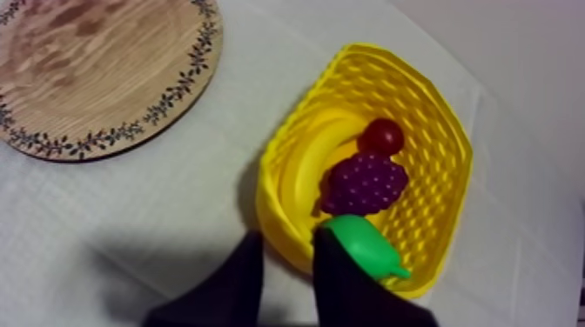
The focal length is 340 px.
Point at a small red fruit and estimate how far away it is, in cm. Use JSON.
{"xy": [380, 136], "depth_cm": 36.8}
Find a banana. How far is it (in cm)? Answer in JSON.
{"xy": [315, 163], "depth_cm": 35.2}
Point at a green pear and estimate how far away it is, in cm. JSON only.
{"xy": [366, 245], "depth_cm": 29.1}
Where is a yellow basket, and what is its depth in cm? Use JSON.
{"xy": [410, 104], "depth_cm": 35.9}
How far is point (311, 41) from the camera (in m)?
0.423
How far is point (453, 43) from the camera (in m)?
0.533
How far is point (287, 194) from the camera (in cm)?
32.1
